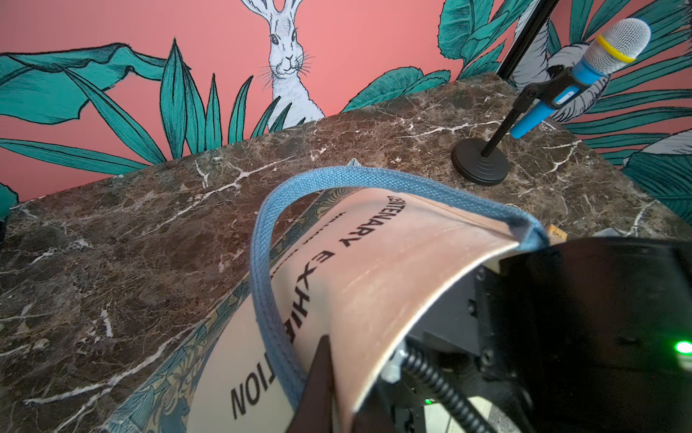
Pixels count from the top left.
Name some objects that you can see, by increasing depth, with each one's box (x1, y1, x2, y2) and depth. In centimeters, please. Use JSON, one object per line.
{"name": "blue microphone", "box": [510, 18, 651, 139], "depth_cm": 29.6}
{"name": "black microphone stand", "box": [451, 67, 590, 186], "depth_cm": 49.5}

